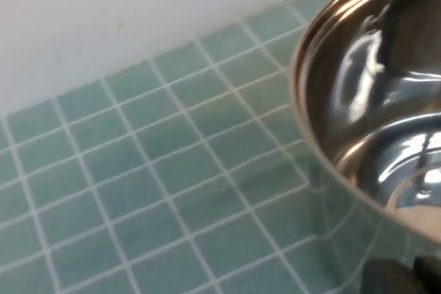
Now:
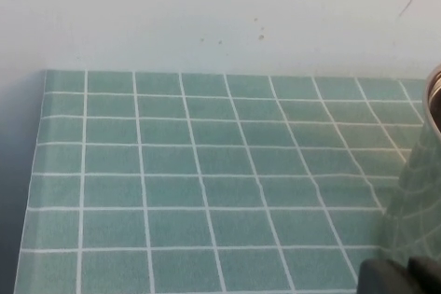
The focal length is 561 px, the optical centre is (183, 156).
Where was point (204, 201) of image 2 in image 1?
[121, 255]
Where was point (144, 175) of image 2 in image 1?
[49, 250]
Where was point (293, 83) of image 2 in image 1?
[178, 57]
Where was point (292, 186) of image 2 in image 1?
[209, 193]
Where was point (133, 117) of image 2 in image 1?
[18, 177]
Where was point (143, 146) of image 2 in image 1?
[38, 211]
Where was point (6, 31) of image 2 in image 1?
out of view
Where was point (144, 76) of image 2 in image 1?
[17, 117]
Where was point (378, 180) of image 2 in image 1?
[295, 146]
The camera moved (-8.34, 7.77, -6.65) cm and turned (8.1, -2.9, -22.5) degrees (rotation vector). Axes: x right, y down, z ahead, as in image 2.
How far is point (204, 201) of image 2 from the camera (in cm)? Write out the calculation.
Match in image 1: (121, 255)
Lens distortion: small
Without the rotation = (121, 255) rotated by (-8.1, 2.9, 22.5) degrees = (98, 309)
Disparity in y = 309 - 201 = 108 px
Pixels from centre = 309 - 156 = 153 px
Depth = (focal length * move down - pixels from centre * move ahead) / disparity = (561 * 7.77 - 153 * (-6.65)) / 108 = (4358.97 - (-1017.45)) / 108 = 5376.42 / 108 = 49.8 cm
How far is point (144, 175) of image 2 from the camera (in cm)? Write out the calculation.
Match in image 1: (49, 250)
Lens distortion: small
Without the rotation = (49, 250) rotated by (-8.1, 2.9, 22.5) degrees = (33, 276)
Disparity in x = 33 - 144 = -111 px
Pixels from centre = 33 - 183 = -150 px
Depth = (focal length * move right - pixels from centre * move ahead) / disparity = (561 * (-8.34) - (-150) * (-6.65)) / (-111) = (-4678.74 - 997.5) / (-111) = -5676.24 / (-111) = 51.1 cm
